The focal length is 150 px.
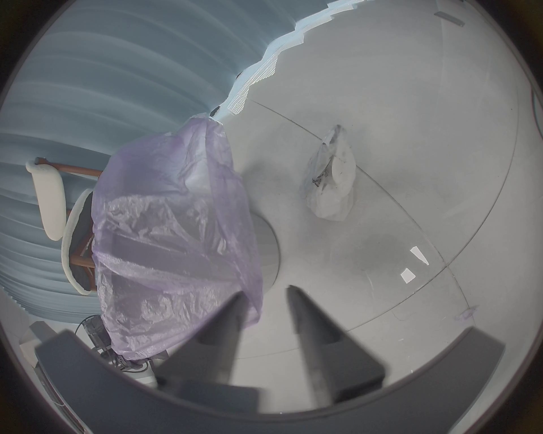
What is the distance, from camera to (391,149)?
6.09 inches

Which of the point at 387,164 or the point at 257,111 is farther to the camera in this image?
the point at 257,111

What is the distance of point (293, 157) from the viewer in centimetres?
26.0

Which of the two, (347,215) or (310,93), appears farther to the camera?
(310,93)

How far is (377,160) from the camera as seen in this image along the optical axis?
0.168 meters

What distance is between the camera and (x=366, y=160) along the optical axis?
0.583 feet

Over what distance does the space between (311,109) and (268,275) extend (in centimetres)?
32.1

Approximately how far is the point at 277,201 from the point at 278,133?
0.152 m

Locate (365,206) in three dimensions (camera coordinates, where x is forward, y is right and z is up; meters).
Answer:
(0.176, 0.127, 0.015)

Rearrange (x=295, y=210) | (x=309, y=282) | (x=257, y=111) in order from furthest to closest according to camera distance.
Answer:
(x=257, y=111) > (x=295, y=210) > (x=309, y=282)

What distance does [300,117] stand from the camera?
0.846ft

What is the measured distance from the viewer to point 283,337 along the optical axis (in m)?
0.221

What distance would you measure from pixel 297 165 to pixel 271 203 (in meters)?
0.085

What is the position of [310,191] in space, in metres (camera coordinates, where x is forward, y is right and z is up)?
(0.187, 0.052, 0.034)

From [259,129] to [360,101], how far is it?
237 millimetres

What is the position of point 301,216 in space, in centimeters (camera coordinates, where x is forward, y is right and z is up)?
(23.7, 5.0, 0.1)

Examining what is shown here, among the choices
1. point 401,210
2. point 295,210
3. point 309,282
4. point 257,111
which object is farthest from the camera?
point 257,111

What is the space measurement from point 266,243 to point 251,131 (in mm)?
292

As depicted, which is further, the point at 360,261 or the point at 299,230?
the point at 299,230

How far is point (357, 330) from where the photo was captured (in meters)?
0.153

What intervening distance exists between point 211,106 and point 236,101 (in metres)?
0.133

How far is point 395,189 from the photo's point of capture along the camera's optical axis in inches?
5.95

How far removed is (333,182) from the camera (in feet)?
0.513
